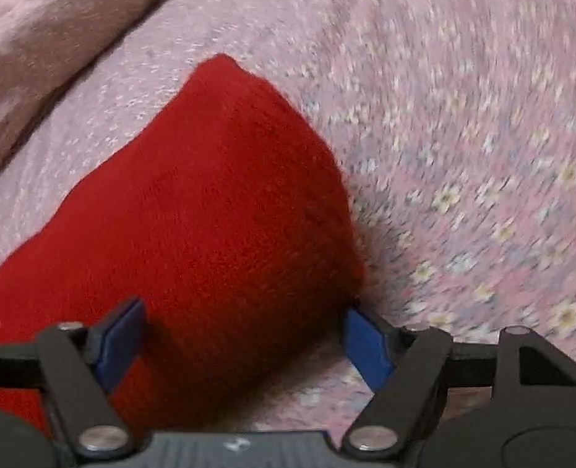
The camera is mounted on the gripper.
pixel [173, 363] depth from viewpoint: 5.4 in
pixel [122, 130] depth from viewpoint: 15.6 in
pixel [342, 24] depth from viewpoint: 11.0 in
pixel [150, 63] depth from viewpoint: 18.0 in
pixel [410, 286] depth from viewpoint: 6.3 in
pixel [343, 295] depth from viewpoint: 5.4 in
